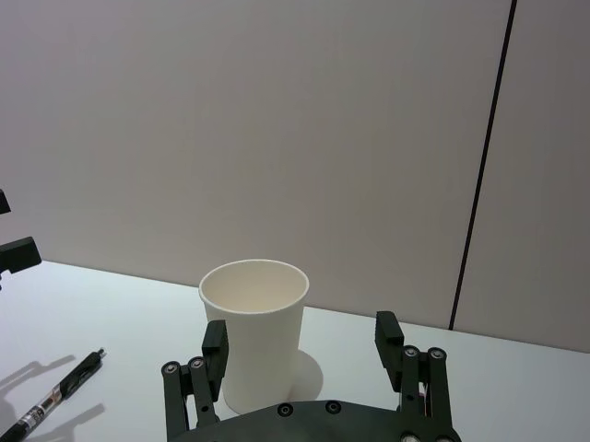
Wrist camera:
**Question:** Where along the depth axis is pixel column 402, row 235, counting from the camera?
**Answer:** Approximately 39.6 cm.

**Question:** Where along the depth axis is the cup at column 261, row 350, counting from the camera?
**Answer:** Approximately 27.3 cm.

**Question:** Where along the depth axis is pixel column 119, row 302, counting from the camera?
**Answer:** Approximately 46.7 cm.

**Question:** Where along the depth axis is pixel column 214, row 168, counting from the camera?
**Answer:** Approximately 43.4 cm.

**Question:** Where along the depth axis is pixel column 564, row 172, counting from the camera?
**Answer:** Approximately 33.3 cm.

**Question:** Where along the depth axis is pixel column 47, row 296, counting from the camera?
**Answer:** Approximately 47.8 cm.

